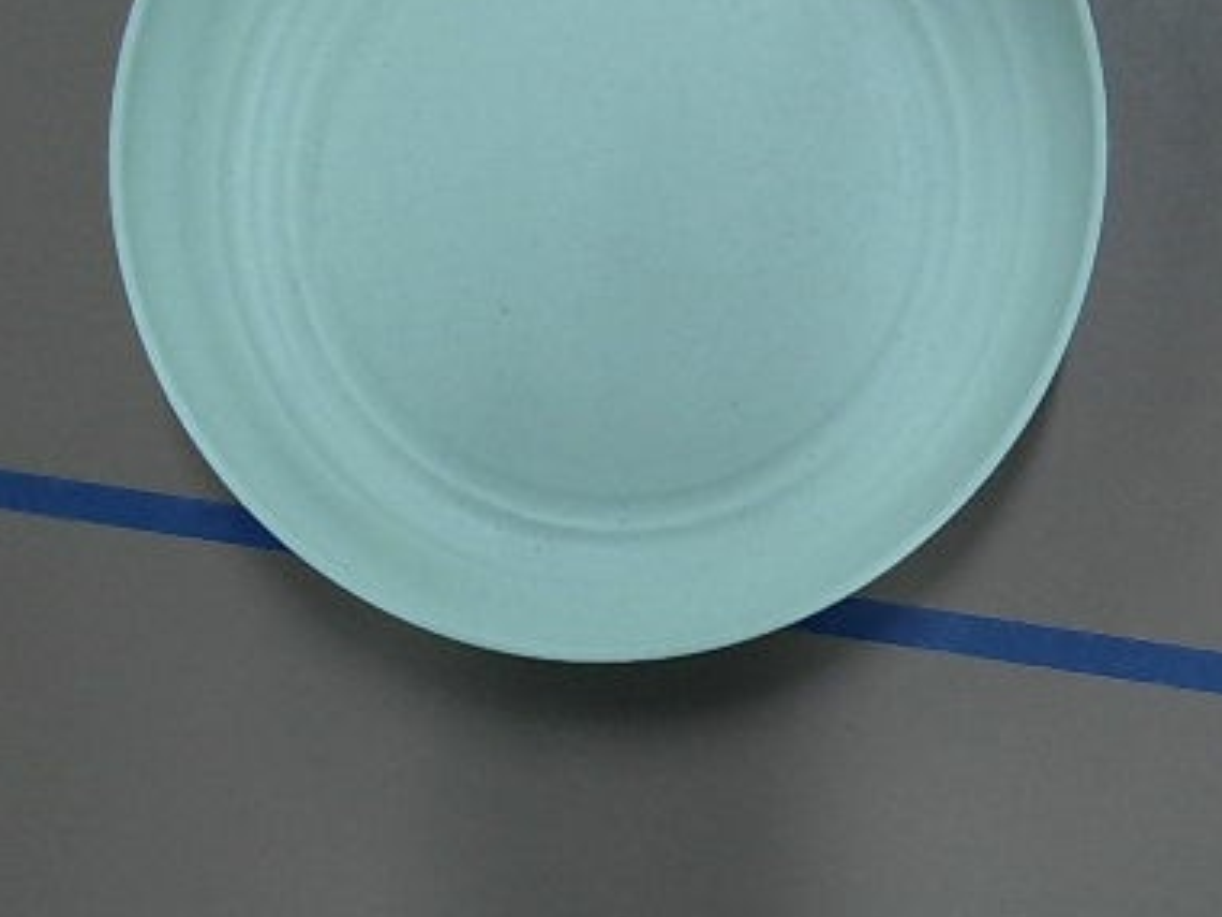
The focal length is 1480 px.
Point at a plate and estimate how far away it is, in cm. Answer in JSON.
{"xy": [606, 255], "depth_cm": 36.2}
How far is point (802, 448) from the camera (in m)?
0.36
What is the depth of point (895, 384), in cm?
35.7
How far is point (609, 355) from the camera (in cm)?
36.3
